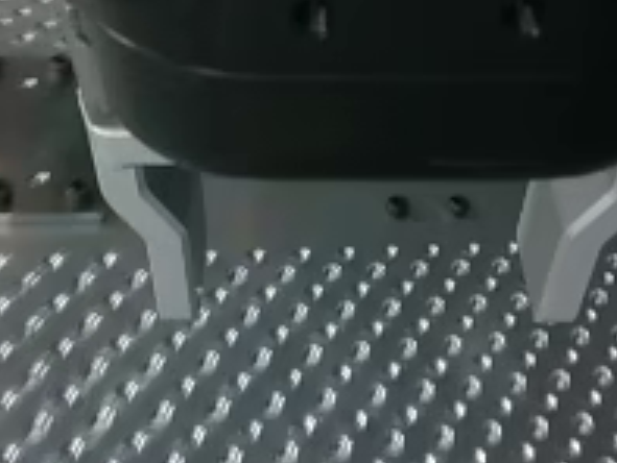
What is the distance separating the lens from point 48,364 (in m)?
0.324

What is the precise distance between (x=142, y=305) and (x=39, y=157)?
3.25 inches

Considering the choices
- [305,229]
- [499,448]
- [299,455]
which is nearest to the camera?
[299,455]

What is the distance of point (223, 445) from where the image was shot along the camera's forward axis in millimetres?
319

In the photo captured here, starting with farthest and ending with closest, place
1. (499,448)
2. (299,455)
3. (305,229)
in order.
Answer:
(305,229), (499,448), (299,455)

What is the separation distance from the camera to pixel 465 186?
1.470ft

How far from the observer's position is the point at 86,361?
32.9 cm

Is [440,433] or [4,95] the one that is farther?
[4,95]

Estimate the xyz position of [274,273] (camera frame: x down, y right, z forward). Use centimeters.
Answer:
(1.7, -1.4, 37.9)

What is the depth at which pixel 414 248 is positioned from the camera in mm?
410

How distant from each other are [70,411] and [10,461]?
0.084ft

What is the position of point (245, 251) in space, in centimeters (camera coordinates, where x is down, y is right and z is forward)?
(0.8, -2.5, 38.4)

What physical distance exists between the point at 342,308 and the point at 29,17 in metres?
0.214

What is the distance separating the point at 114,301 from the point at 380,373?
10.3 centimetres

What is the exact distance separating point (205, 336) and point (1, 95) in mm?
147

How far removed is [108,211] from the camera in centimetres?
38.0

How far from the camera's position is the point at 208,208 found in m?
0.397

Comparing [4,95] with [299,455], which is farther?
[4,95]

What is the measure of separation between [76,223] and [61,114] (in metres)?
0.062

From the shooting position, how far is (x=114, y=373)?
32.8 cm

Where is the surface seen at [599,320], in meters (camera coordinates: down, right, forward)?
(0.038, 0.124, 0.406)

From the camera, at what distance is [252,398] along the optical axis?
33.4 centimetres

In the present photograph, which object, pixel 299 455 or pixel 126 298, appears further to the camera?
pixel 126 298
